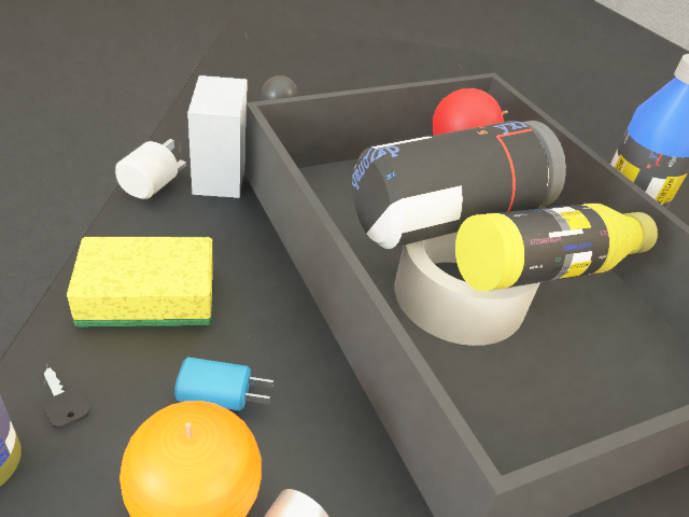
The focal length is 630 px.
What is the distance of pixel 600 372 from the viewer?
1.508 ft

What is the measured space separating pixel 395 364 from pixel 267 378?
0.321 feet

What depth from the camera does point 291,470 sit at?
14.83 inches

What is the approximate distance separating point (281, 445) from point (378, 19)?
2.67 meters

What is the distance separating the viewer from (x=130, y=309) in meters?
0.43

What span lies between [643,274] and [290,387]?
30.0 cm

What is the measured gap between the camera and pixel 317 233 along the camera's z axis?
0.45 meters

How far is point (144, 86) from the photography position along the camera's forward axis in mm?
2132

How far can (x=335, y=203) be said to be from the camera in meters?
0.57

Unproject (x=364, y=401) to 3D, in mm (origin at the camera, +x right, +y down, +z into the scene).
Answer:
(13, 94, 420)

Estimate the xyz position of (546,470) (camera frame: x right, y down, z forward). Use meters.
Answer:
(0.098, 0.102, 0.312)

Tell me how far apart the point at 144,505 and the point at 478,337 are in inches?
10.09

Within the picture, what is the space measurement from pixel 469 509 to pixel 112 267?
0.28 meters

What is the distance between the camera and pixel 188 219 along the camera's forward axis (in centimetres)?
53.7

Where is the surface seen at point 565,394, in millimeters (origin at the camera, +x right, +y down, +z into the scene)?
(151, 93, 441)

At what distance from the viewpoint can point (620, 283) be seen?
535mm

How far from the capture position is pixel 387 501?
1.213 feet

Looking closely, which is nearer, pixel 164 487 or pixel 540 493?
pixel 164 487

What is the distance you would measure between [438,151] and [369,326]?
12.8cm
